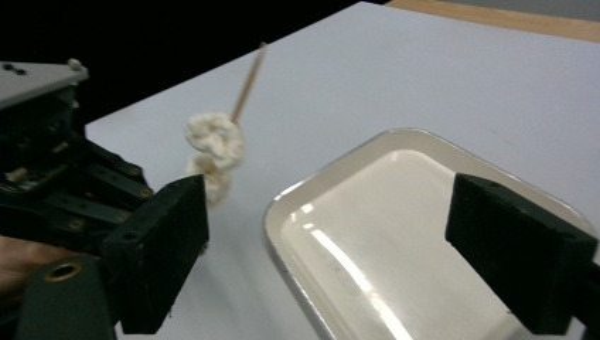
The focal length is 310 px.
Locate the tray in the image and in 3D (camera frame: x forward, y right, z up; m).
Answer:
(340, 176), at (0.246, 0.033, -0.005)

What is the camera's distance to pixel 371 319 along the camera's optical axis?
0.551ft

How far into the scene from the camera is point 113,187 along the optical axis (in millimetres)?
188

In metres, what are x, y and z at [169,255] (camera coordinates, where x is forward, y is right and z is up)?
(0.074, -0.031, -0.021)

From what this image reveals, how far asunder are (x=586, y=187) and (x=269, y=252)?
8.40 inches

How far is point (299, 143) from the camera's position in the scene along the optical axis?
302mm

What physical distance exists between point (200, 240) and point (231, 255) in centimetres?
13.9

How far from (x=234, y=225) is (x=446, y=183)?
6.44 inches

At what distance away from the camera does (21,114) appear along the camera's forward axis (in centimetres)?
15.8

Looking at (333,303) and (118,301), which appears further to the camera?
(333,303)

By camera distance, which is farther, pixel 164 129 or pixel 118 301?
pixel 164 129

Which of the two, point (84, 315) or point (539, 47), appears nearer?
point (84, 315)

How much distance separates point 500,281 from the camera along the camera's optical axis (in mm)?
79

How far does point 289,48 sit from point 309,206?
33.7 cm

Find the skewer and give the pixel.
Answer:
(248, 85)

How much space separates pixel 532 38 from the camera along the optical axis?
0.342 metres

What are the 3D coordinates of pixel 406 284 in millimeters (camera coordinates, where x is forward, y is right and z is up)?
(177, 62, -66)

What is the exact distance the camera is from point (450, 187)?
0.219 meters

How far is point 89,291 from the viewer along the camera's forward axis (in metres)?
0.054
